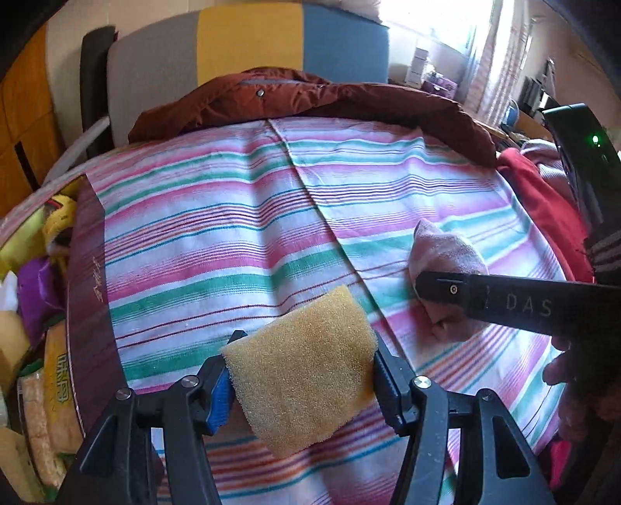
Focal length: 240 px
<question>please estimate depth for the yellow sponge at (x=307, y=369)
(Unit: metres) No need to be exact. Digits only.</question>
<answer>0.09</answer>
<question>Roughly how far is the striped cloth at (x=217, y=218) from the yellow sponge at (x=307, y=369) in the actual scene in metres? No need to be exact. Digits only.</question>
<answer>0.15</answer>
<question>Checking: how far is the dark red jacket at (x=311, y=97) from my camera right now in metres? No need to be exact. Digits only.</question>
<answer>0.33</answer>
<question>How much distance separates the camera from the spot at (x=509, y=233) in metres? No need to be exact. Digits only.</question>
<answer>0.24</answer>
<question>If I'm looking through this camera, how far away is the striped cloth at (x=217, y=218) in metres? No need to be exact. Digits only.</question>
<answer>0.19</answer>
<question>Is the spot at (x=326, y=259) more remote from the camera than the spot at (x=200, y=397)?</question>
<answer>yes</answer>
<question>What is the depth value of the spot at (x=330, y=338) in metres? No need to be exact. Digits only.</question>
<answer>0.10</answer>
